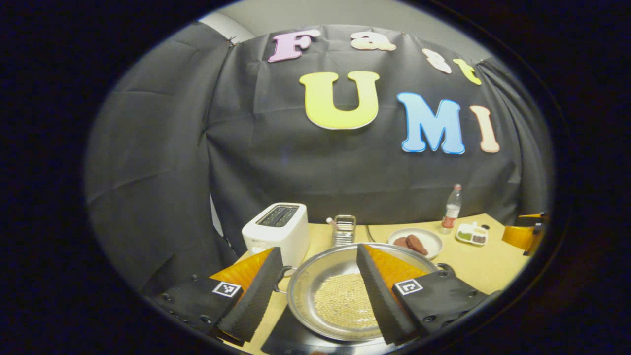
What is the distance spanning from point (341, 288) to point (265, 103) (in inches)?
30.78

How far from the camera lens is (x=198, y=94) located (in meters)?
0.515

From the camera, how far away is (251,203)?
709 mm

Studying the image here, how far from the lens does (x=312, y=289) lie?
0.251 m

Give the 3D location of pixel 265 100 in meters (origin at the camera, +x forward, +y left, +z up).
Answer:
(0.594, 0.224, 0.408)

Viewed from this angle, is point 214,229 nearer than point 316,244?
No

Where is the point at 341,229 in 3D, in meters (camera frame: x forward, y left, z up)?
(0.499, -0.084, -0.185)

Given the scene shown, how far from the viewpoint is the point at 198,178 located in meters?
0.584

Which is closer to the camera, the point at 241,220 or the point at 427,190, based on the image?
the point at 427,190

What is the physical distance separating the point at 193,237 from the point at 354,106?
0.941m

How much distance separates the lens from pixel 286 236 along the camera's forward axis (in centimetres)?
33.4

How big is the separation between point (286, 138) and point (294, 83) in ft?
0.980

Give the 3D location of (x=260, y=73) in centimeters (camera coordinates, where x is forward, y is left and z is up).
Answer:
(57.6, 27.9, 61.2)

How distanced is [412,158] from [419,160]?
0.116ft

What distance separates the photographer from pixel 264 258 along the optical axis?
116 mm

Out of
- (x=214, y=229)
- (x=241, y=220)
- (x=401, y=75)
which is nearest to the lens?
(x=401, y=75)

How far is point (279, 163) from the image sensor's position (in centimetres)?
64.4

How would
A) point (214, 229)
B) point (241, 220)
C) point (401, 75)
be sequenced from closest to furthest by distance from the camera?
point (401, 75)
point (214, 229)
point (241, 220)

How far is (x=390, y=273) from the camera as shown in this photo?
0.272 feet

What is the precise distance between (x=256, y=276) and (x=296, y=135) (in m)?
0.597

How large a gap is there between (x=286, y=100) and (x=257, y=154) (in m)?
0.295

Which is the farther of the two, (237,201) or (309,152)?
(237,201)

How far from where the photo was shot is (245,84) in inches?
23.27
